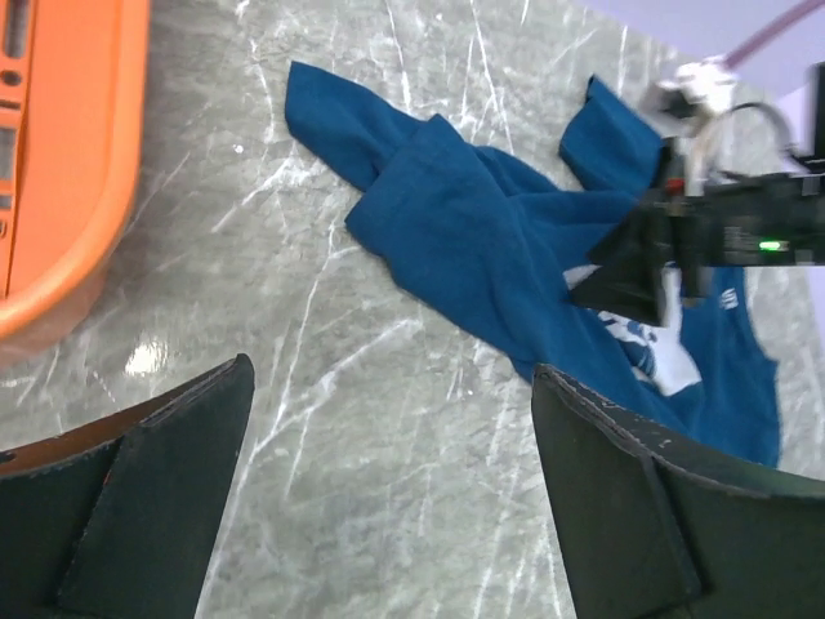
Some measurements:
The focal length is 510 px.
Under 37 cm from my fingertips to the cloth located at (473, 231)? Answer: yes
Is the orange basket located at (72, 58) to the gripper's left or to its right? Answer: left
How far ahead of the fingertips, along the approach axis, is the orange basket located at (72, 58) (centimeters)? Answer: 23.2 cm
